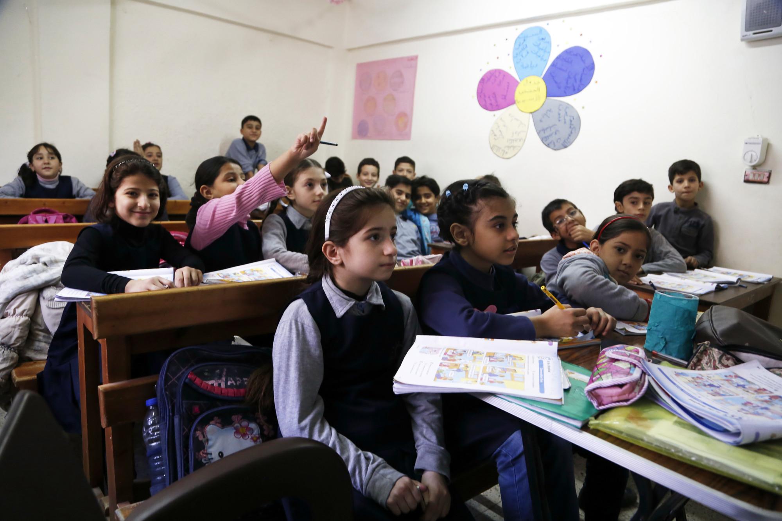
Q1. I'd like the real length of the plastic water bottle, please. [metres] No need to be exact. Format: JSON
A1. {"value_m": 0.2}

Q2. Find the true width of the hello kitty backpack at column 208, row 406. [metres] No need to be exact. Format: JSON
A2. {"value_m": 0.3}

Q3. how wide is the teal pencil holder, more than 0.04 meters? Format: JSON
A3. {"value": true}

